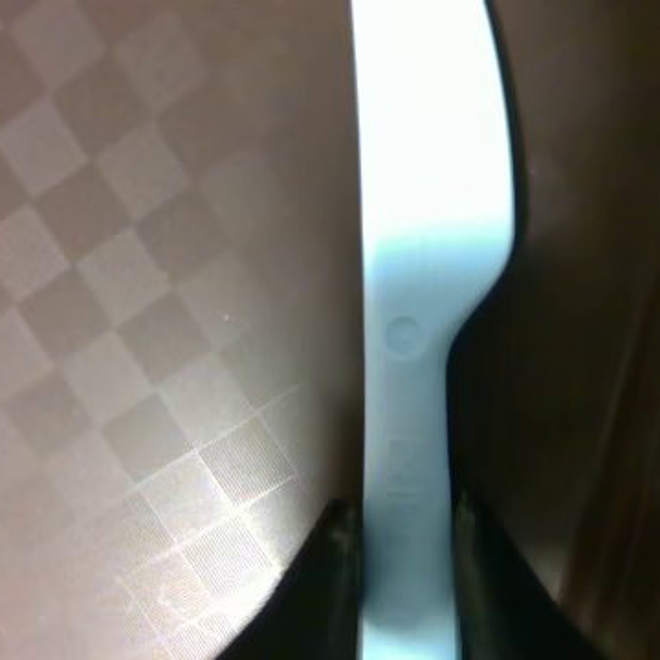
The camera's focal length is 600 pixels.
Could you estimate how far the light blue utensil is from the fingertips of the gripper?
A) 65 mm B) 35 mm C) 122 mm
A
